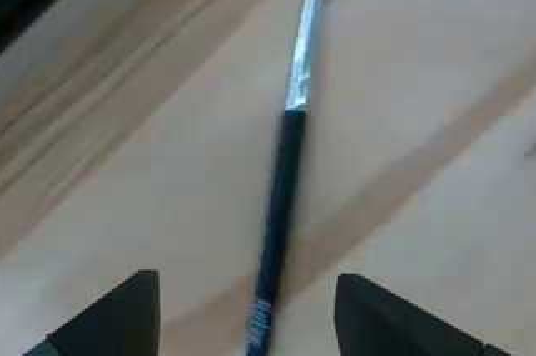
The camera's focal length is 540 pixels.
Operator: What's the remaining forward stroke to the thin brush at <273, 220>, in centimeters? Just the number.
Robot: 2.7
